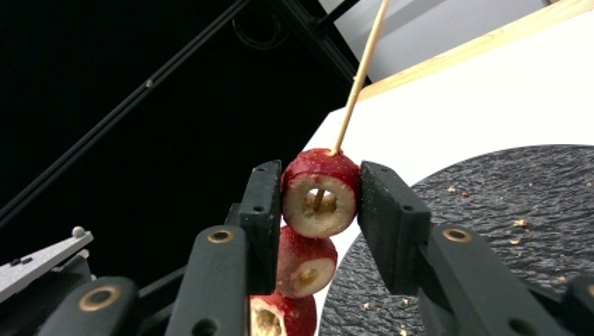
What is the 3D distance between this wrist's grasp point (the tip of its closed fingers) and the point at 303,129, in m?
1.42

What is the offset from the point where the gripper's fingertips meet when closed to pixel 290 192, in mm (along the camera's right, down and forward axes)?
(-11, 1, -19)

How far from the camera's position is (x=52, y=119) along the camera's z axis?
3.338ft

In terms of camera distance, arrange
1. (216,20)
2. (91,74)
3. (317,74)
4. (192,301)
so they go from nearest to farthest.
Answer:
1. (192,301)
2. (91,74)
3. (216,20)
4. (317,74)

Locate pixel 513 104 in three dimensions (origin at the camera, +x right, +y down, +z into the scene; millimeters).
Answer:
(190, -55, 264)

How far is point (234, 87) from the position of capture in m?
1.34

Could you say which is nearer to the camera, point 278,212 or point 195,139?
point 278,212

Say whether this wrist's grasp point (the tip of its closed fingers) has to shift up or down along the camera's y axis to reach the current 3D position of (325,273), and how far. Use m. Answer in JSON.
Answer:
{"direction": "down", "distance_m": 0.028}

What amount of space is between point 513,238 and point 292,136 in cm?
133.6

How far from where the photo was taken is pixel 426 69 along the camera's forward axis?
473 millimetres

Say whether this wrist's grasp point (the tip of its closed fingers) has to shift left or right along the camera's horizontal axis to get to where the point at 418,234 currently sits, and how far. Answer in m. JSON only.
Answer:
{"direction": "right", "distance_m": 0.020}

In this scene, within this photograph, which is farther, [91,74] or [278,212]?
[91,74]

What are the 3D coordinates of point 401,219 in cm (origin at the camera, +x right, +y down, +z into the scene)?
(2.5, 1.2, 7.1)

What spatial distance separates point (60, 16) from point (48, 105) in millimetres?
314

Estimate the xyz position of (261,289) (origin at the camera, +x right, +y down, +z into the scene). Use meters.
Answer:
(-0.009, 0.031, 0.077)

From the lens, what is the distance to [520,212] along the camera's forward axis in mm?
177

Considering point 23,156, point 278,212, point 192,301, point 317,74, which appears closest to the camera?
point 192,301

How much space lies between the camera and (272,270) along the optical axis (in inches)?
3.01

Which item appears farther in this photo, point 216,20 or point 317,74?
point 317,74

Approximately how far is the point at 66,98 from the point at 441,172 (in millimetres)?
1230

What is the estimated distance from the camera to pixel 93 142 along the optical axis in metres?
1.04

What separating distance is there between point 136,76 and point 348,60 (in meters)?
0.94

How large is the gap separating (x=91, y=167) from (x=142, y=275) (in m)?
0.44

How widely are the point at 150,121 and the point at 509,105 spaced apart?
1170 millimetres

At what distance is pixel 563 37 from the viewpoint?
277 millimetres

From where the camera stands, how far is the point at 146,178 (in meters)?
1.16

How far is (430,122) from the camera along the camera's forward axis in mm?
339
